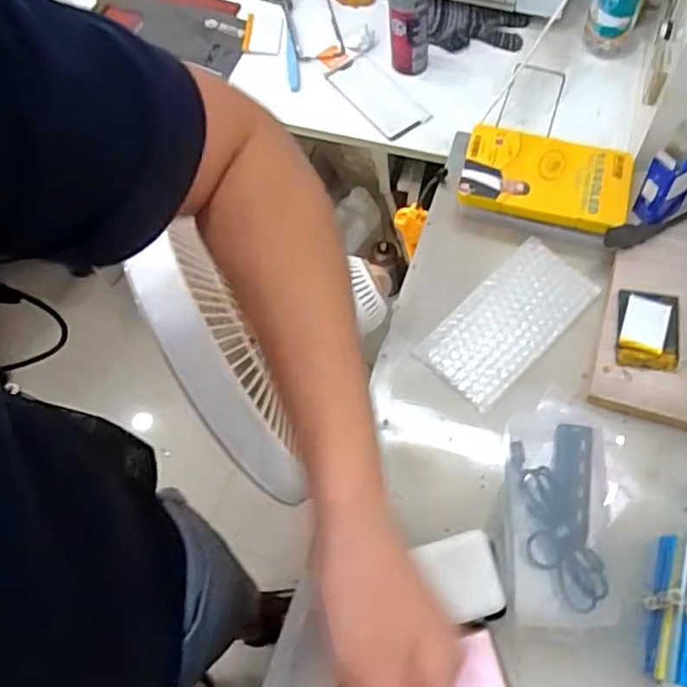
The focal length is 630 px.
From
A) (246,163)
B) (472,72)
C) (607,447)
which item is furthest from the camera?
(472,72)

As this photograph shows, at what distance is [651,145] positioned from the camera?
0.686 m

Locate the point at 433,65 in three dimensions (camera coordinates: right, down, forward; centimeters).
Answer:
(13.6, -40.3, 90.3)

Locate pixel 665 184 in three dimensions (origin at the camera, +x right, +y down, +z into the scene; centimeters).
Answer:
(33.4, -16.6, 60.2)

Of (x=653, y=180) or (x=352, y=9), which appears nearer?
(x=653, y=180)

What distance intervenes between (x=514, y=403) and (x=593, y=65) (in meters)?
0.555

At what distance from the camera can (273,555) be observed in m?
1.352

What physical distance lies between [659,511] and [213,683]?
3.102 ft

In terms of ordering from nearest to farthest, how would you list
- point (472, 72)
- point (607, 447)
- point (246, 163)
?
1. point (246, 163)
2. point (607, 447)
3. point (472, 72)

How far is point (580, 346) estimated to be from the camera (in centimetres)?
64.4

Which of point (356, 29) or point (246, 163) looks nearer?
point (246, 163)

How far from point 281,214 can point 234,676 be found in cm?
117.2

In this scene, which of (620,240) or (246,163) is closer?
(246,163)

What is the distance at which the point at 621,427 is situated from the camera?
0.596 meters

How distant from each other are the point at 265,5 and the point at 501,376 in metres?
0.680

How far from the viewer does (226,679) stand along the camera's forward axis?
1271 millimetres

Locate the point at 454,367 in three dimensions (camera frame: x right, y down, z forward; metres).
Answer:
(0.118, 0.025, 0.634)

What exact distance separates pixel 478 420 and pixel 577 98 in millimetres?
511

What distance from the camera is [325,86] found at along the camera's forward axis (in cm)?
90.3

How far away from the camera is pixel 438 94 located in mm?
878

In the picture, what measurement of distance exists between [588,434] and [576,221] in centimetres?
24.4

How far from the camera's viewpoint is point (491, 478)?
0.590 m

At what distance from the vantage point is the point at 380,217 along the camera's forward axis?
4.874 ft
